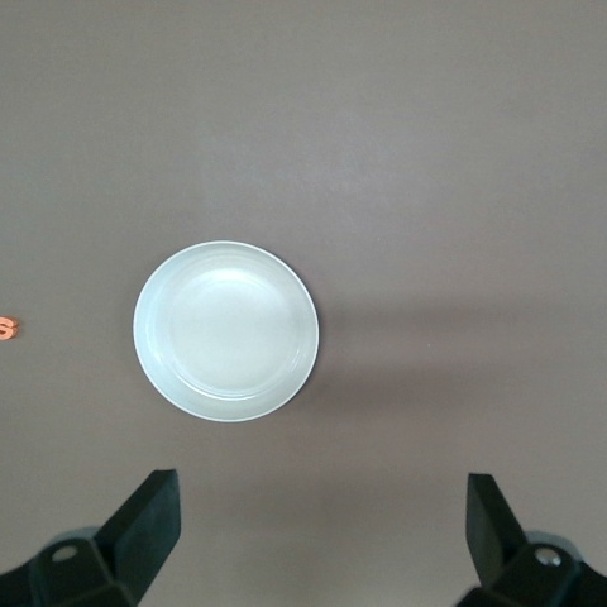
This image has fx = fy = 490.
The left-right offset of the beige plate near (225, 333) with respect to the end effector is 13.5 centimetres left.
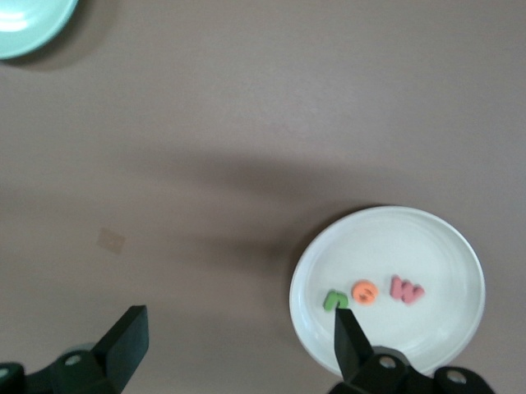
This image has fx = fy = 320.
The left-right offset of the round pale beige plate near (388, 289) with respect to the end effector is 14.7 centimetres right.
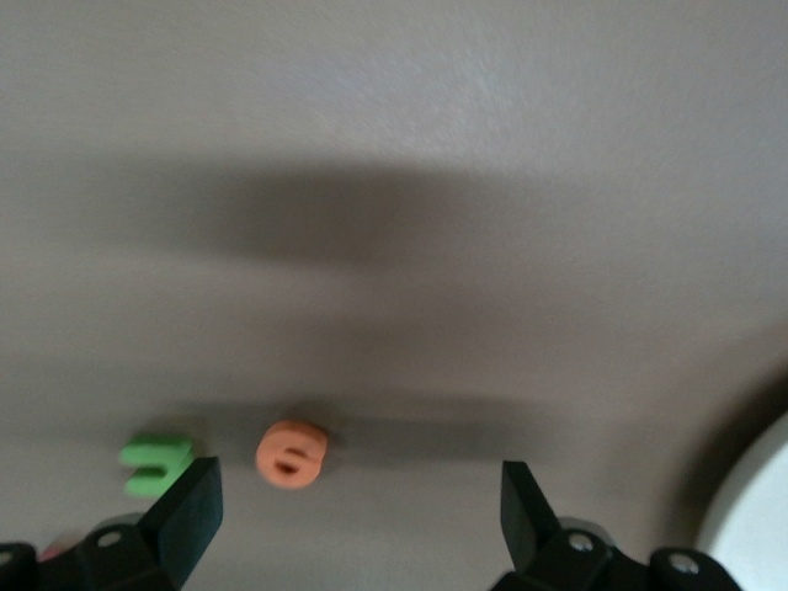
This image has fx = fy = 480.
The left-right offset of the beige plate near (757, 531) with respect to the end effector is 15.7 centimetres right.
